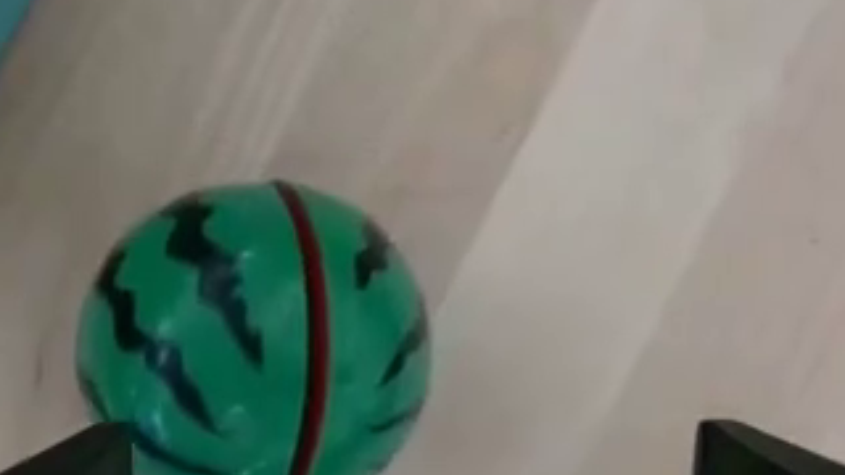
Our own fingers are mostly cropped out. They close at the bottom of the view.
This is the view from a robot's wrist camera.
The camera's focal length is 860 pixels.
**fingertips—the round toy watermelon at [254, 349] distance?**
The gap between the jaw tips and the round toy watermelon at [254, 349] is about 1.2 in.

